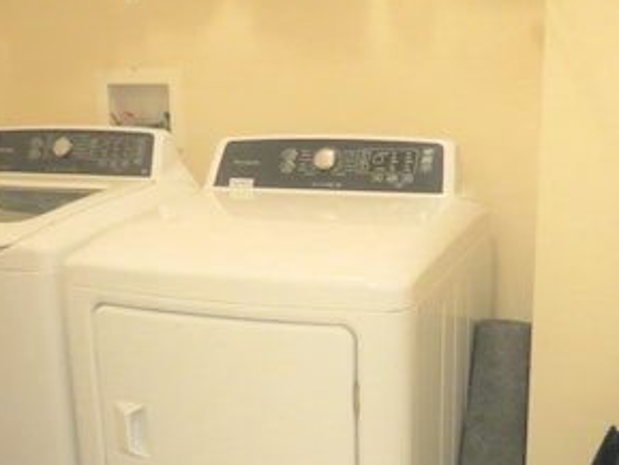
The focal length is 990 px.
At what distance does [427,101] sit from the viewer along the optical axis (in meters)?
2.26

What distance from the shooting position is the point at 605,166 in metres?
1.88

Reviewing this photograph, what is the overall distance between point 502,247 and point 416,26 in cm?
52

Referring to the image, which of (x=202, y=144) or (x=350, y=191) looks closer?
(x=350, y=191)

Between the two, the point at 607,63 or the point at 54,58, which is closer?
the point at 607,63

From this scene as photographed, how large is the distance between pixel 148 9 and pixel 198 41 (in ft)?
0.52

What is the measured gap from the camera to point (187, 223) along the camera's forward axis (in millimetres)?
1942

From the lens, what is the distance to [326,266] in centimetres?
165

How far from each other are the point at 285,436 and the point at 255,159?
0.75 metres

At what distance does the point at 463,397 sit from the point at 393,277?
58cm

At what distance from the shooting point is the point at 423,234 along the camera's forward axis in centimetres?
181

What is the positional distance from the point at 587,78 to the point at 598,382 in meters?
0.58

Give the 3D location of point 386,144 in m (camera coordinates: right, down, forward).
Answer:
(0.16, -0.18, 2.13)

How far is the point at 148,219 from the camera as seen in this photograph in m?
2.00

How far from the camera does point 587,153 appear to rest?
1887mm

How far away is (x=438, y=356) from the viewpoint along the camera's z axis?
1.80 m

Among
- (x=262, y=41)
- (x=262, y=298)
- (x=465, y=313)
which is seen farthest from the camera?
(x=262, y=41)

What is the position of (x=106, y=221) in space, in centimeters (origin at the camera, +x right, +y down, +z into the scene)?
(-42, -2, 201)

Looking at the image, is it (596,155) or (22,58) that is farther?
(22,58)

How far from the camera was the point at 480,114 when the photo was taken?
7.25 feet

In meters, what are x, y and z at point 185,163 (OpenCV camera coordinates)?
(-0.32, -0.17, 2.50)

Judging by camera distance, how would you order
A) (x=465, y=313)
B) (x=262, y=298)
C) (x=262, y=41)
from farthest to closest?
(x=262, y=41), (x=465, y=313), (x=262, y=298)

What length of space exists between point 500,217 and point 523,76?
306 mm
